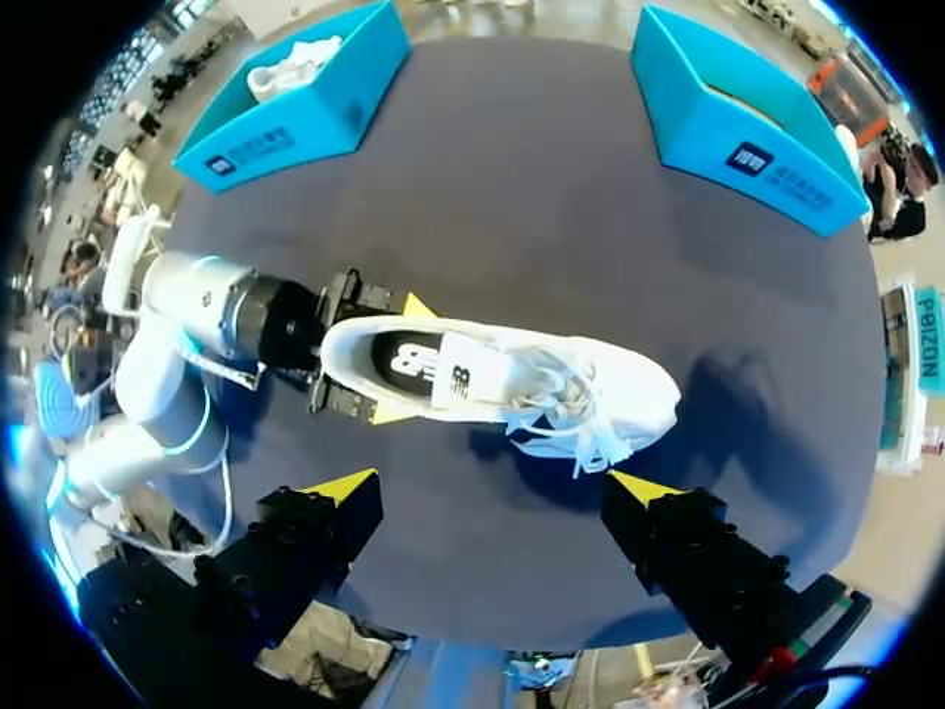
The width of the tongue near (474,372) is 0.05 m.
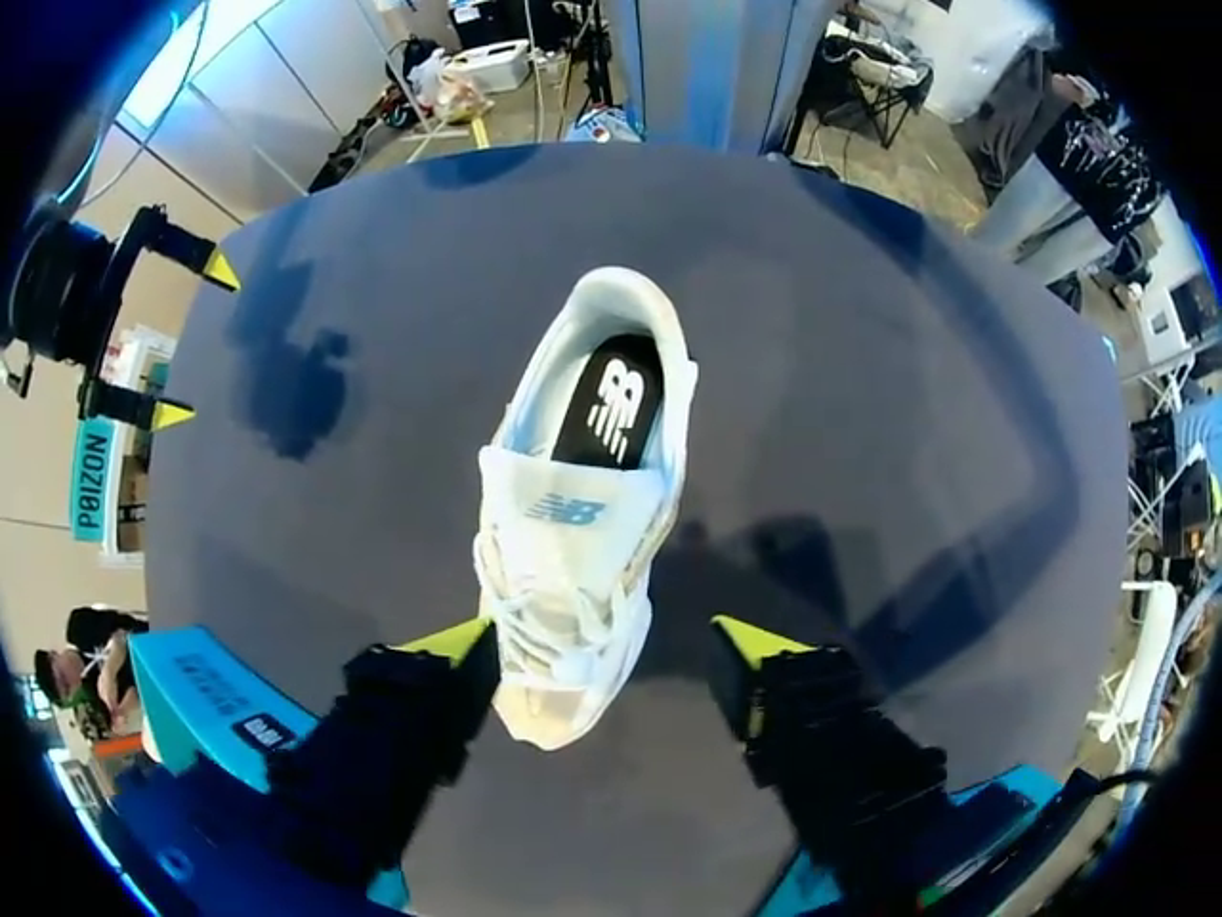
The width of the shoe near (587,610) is 0.09 m.
